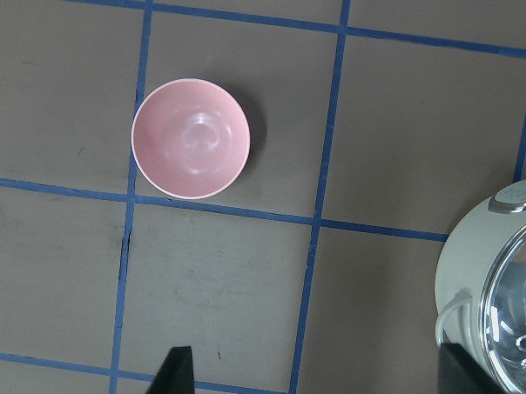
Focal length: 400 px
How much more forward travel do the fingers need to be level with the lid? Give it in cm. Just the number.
30.5
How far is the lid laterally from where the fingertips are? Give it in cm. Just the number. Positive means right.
+26.8
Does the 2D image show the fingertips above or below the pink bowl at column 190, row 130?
below
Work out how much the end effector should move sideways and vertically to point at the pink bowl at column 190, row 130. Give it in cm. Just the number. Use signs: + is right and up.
(-12.6, +12.0)
